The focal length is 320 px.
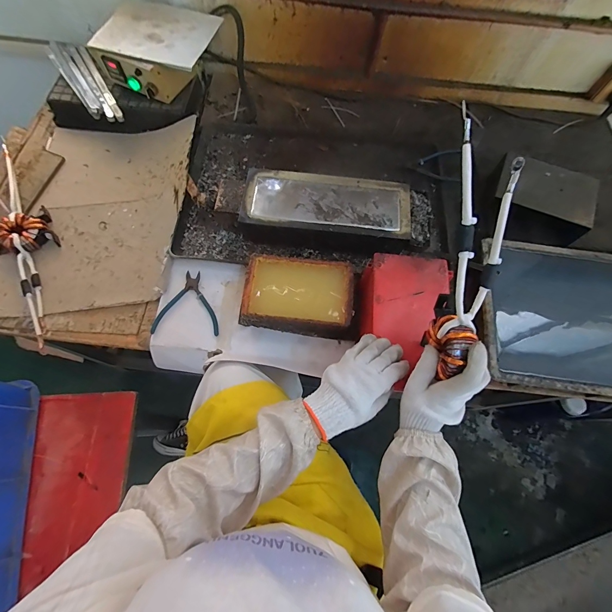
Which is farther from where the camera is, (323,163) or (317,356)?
(323,163)

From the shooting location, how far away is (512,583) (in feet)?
3.35

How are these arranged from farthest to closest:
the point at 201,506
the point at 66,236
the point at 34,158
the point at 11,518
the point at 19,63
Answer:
the point at 19,63 > the point at 34,158 > the point at 66,236 > the point at 11,518 > the point at 201,506

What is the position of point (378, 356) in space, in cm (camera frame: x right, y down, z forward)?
(10.8, 7.6, 47.5)

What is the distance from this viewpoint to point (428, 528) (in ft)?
1.21

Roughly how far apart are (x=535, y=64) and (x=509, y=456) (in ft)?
4.46

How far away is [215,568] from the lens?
0.815 feet

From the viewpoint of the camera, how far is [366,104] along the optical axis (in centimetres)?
92.2

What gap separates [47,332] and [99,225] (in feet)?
0.86

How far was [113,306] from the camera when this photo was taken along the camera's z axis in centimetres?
67.1

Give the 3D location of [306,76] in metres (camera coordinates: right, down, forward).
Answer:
(0.002, -0.658, 0.917)

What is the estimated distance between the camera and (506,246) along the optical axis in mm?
655

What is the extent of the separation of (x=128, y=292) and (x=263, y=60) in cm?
75.3

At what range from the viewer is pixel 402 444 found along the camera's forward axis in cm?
41.7

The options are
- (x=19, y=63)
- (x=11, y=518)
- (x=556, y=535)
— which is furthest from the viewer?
(x=556, y=535)

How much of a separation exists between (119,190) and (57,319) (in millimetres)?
335

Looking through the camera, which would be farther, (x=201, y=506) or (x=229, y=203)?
(x=229, y=203)

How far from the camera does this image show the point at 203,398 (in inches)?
21.48

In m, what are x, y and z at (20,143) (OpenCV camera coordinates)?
(-0.714, -0.406, 0.798)

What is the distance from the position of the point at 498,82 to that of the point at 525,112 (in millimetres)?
130

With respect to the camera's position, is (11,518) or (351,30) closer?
(11,518)

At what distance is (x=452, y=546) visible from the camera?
366 millimetres

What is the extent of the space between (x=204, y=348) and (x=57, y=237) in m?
0.45
